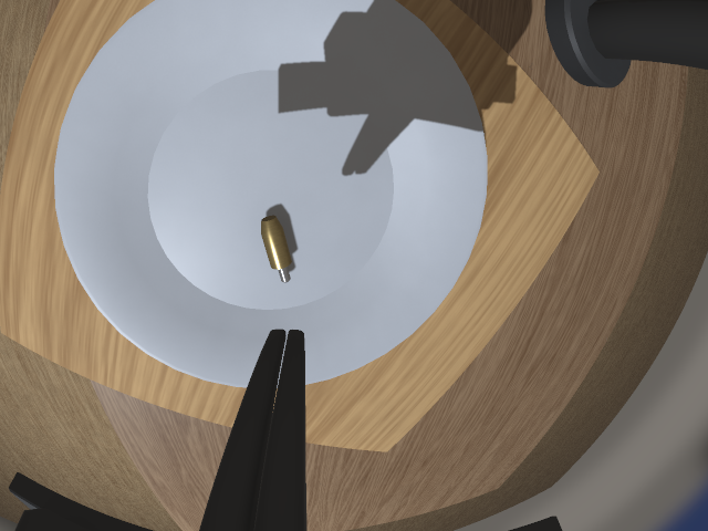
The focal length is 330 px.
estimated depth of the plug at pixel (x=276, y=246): 16 centimeters
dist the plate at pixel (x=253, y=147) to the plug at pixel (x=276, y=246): 5 centimeters
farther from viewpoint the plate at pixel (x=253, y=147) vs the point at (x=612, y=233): the point at (x=612, y=233)
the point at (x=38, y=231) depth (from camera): 13 centimeters
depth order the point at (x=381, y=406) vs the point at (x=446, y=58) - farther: the point at (x=381, y=406)
